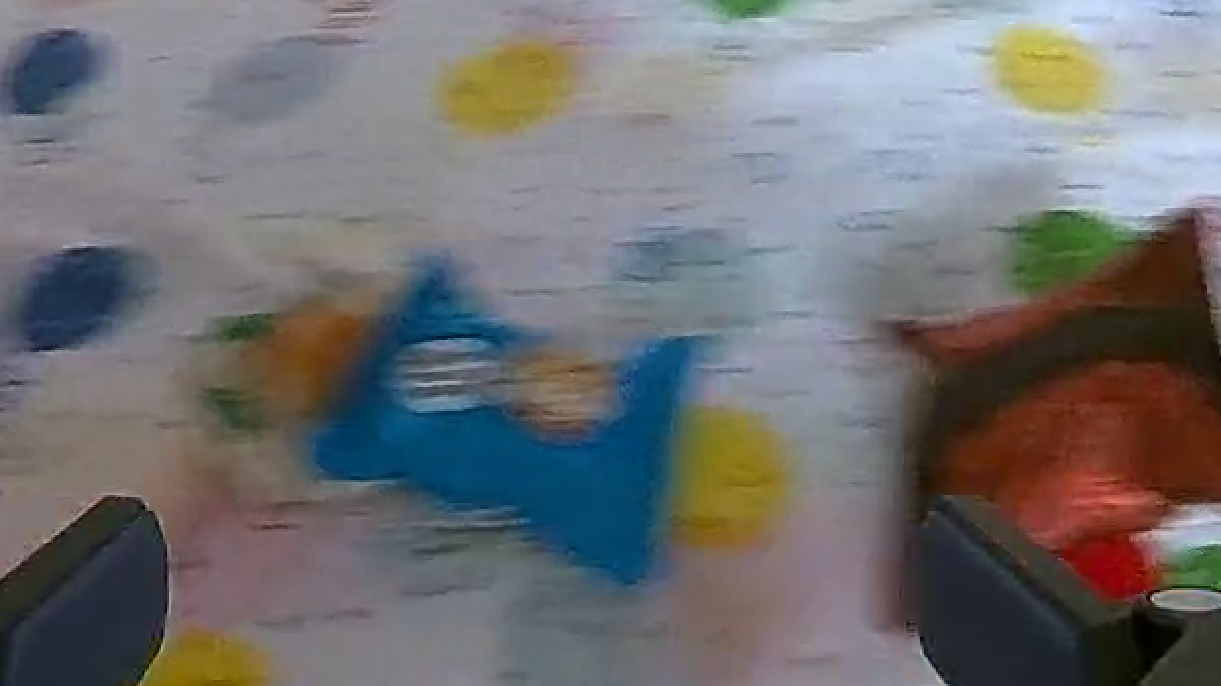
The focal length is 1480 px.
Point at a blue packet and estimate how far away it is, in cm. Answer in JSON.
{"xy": [510, 411], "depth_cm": 32.5}
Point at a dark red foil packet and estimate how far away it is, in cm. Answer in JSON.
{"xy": [1102, 411], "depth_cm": 28.4}
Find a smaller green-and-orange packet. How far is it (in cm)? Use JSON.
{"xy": [276, 352], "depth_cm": 35.1}
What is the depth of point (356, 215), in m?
0.437
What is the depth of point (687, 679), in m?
0.300
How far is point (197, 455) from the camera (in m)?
0.366
